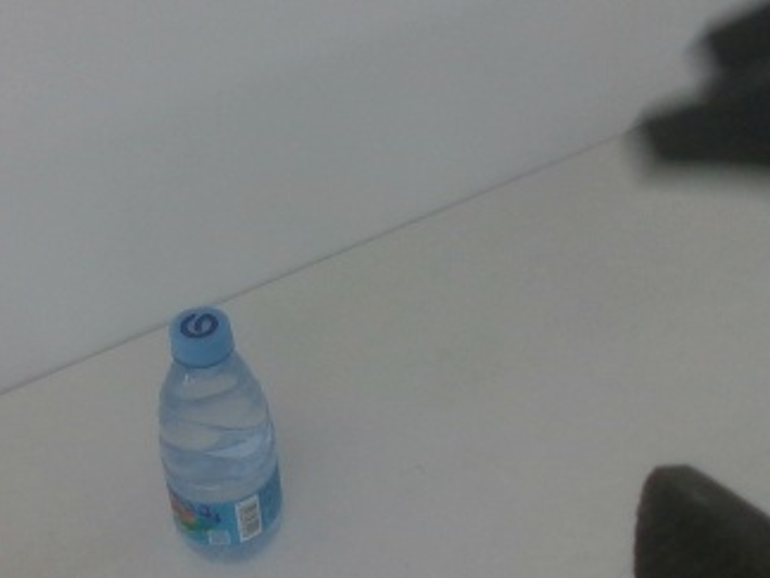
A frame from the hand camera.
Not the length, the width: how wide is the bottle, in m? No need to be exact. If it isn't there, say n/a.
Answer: 0.06
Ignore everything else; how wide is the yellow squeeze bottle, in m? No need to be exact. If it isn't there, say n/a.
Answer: n/a
